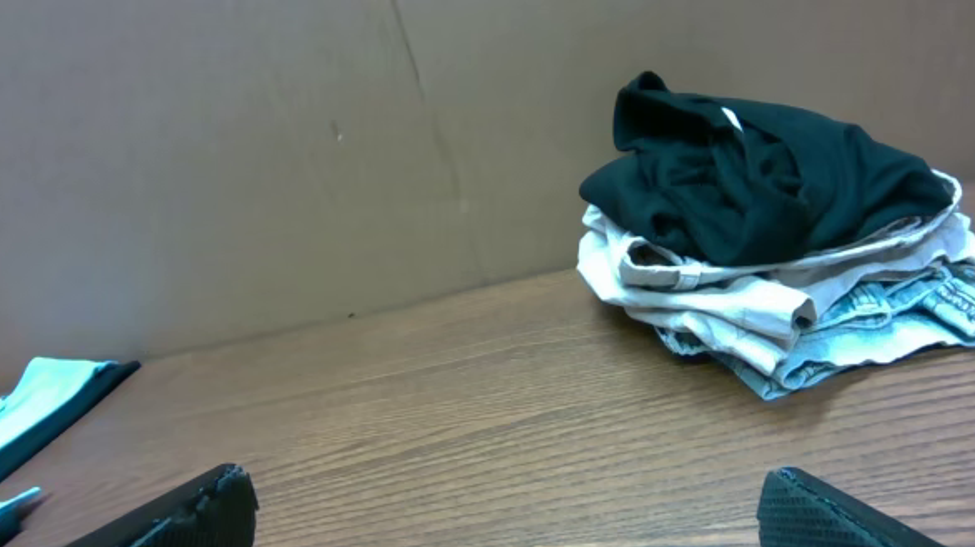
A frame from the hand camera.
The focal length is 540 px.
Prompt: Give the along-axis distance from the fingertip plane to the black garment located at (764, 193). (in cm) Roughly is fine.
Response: ~27cm

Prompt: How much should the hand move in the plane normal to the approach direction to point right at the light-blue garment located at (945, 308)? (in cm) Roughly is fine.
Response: 28cm right / 8cm down

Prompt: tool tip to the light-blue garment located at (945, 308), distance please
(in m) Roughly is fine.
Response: ~0.38m

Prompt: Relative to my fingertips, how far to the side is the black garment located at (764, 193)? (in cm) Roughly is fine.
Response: 16cm right

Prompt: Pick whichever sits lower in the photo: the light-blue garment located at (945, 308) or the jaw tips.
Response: the jaw tips

